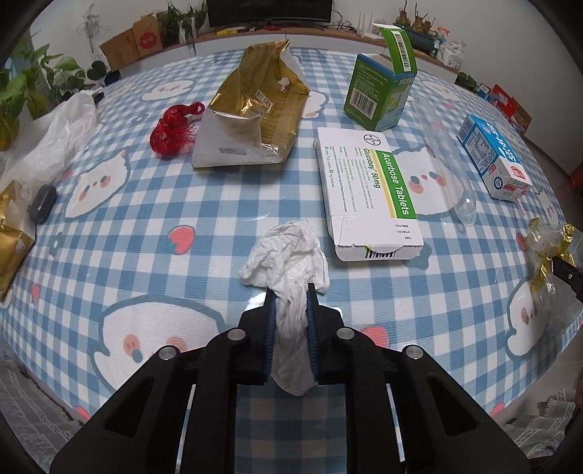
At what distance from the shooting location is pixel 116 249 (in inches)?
5.57

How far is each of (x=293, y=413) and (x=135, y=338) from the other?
0.112 m

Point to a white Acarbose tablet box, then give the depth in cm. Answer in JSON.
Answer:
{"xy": [368, 190], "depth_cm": 13.9}

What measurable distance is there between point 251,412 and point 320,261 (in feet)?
0.331

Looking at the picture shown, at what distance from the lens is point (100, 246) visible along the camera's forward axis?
142 mm

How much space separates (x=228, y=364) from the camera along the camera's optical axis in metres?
0.061

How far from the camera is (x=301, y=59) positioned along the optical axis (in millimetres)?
303

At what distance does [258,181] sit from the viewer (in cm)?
17.0

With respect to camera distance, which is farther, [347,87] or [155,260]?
[347,87]

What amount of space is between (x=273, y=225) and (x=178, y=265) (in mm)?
71

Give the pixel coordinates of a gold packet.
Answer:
(9,248)

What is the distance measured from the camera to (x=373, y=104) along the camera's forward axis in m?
0.176

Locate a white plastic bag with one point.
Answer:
(55,142)

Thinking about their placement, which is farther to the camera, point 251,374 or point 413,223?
point 413,223

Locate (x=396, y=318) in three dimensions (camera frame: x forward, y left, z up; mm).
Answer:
(125, -68, -50)

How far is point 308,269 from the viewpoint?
0.128 metres

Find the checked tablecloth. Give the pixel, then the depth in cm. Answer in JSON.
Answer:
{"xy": [146, 237], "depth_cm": 14.7}

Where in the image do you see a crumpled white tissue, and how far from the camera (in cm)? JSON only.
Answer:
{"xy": [288, 255], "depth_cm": 12.8}

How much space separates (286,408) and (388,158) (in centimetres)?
18.6

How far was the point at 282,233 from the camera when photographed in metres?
0.134

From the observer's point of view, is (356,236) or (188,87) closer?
(356,236)

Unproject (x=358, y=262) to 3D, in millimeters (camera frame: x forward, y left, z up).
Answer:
(142, -45, -15)

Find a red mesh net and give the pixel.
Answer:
[175,128]
